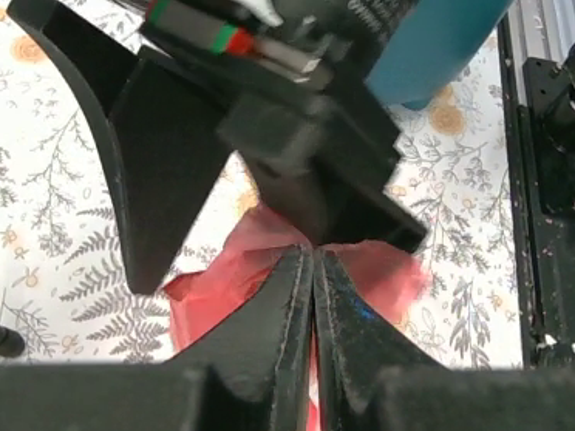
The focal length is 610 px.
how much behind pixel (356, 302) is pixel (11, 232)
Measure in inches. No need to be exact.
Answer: 15 inches.
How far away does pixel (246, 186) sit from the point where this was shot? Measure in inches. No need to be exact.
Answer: 21 inches.
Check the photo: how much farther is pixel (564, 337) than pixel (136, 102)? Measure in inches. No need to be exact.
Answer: 13 inches.
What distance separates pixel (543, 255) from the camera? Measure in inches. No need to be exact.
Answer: 22 inches.
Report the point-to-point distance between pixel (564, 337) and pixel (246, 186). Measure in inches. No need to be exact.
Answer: 12 inches.
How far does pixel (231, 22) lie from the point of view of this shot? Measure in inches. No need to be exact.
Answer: 5 inches.
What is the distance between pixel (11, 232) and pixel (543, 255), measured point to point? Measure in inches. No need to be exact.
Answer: 18 inches.
